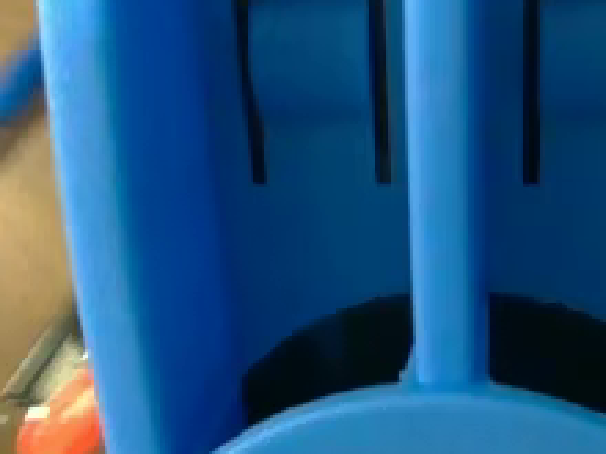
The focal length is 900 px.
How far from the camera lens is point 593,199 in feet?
0.22

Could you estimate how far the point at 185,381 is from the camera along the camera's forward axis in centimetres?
7.2

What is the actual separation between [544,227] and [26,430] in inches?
9.87

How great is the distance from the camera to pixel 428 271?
0.06 m

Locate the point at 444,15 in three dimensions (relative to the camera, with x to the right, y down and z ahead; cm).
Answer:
(0.9, -1.4, 5.8)

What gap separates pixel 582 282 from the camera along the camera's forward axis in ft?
0.23

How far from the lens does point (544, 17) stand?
66 millimetres

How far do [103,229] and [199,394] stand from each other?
1.6 centimetres

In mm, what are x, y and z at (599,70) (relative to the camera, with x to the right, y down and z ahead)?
(23, -12, 66)

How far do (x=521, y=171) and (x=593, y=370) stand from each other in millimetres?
18

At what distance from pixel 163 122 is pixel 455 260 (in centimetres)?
2.4

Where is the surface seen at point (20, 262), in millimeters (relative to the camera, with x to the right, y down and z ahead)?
(-92, 13, 320)

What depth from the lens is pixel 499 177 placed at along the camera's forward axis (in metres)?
0.07

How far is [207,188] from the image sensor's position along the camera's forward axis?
0.07 meters

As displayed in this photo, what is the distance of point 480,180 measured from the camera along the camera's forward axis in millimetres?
60

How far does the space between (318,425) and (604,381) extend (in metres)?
0.03

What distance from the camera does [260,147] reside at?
7.4 cm
